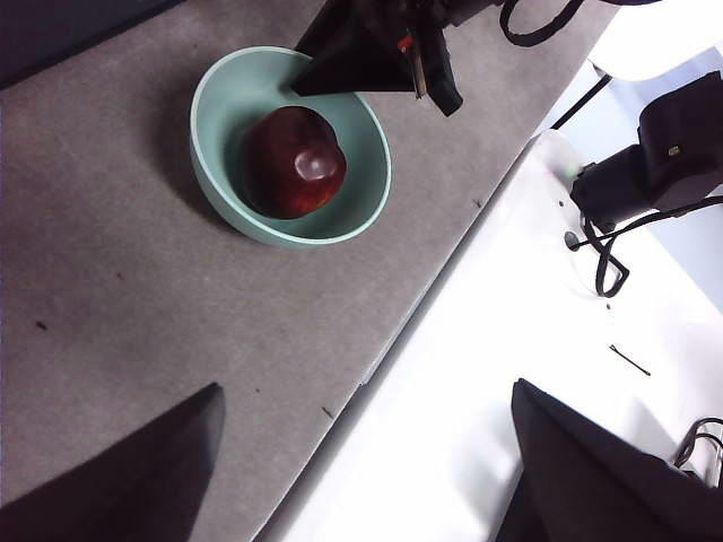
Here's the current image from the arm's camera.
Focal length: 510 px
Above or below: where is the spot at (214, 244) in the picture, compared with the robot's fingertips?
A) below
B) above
B
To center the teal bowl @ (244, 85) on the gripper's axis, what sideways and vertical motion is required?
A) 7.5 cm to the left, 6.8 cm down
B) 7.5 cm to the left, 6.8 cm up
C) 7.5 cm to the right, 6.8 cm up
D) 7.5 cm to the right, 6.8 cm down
B
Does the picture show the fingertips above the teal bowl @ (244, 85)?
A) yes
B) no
B
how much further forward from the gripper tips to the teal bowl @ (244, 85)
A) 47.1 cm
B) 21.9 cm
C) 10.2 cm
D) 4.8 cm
B
